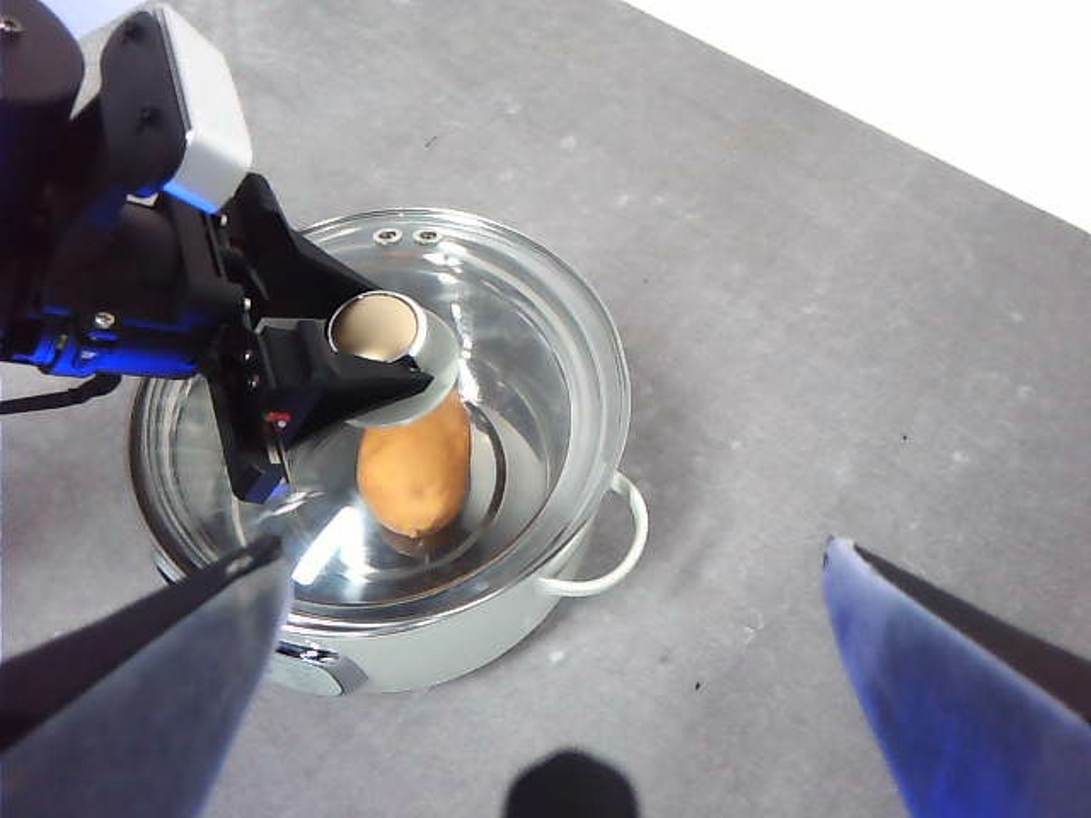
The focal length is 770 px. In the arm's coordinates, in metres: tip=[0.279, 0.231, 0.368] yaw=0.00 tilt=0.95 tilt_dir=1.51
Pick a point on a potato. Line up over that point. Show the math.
Potato: at (413, 466)
Spot straight below the gripper: (494, 797)
Gap right in the image ≈ -0.054 m
Gap up in the image ≈ 0.145 m
Image right, in the arm's axes = (cos(yaw), sin(yaw)) = (cos(0.00), sin(0.00)) = (1.000, 0.000)
Image up, in the arm's axes = (-sin(yaw), cos(yaw)) = (0.000, 1.000)
Move = gap right · image right + gap up · image up = -0.054 · (1.000, 0.000) + 0.145 · (0.000, 1.000) = (-0.054, 0.145) m
New position = tip + move = (0.279, 0.231) + (-0.054, 0.145) = (0.225, 0.376) m
Length of the move = √((-0.054)² + 0.145²) = 0.155 m
Already lined up (within 0.02 m)? 0.155 ≥ 0.02, so no
